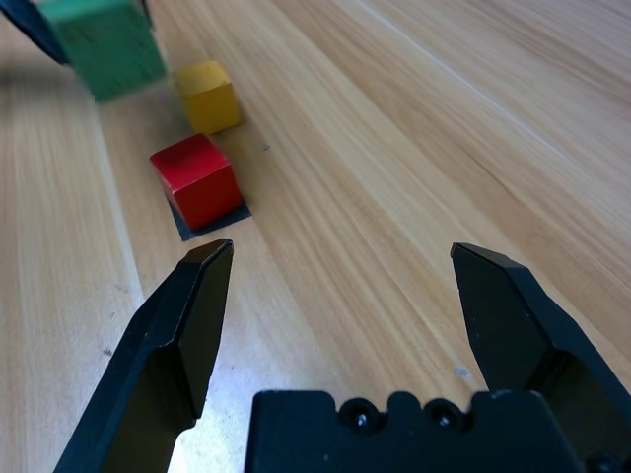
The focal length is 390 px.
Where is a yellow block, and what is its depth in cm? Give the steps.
Location: (204, 86)
Edges: (197, 65), (220, 130)
Apparent size = √((220 - 197)² + (130 - 65)²) = 69 px
Physical size ≈ 5.4 cm
Distance from the camera = focal length · physical size / apparent size = 390 · 5.4 / 69 = 30.5 cm
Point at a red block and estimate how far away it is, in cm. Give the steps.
Location: (195, 172)
Edges: (168, 195), (230, 165)
Apparent size = √((230 - 168)² + (195 - 165)²) = 69 px
Physical size ≈ 4.2 cm
Distance from the camera = focal length · physical size / apparent size = 390 · 4.2 / 69 = 23.7 cm
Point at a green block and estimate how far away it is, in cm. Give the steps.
Location: (104, 34)
Edges: (68, 57), (147, 17)
Apparent size = √((147 - 68)² + (57 - 17)²) = 89 px
Physical size ≈ 4.2 cm
Distance from the camera = focal length · physical size / apparent size = 390 · 4.2 / 89 = 18.4 cm
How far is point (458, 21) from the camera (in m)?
0.395
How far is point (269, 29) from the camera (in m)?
0.427
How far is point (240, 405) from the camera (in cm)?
18.8
